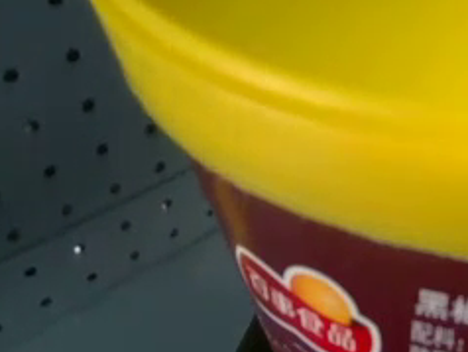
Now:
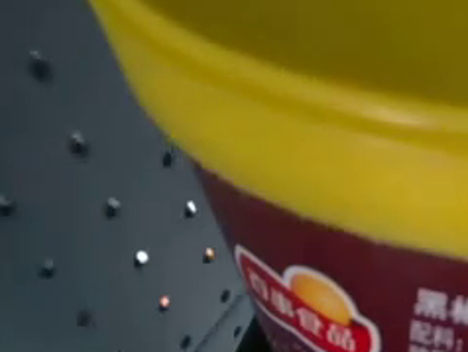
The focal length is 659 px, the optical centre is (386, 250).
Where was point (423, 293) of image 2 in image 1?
on the gripper
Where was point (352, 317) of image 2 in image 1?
on the gripper
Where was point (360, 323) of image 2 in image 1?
on the gripper
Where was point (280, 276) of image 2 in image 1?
on the gripper
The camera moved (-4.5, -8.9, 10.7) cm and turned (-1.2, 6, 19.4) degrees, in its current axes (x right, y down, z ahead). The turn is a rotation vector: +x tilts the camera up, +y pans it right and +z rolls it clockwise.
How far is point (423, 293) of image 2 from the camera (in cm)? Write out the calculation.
In image 1: it moves with the camera, so can't triangulate
Estimated depth ~ 4.3 cm
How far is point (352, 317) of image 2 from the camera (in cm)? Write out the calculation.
In image 1: it moves with the camera, so can't triangulate
Estimated depth ~ 4.7 cm
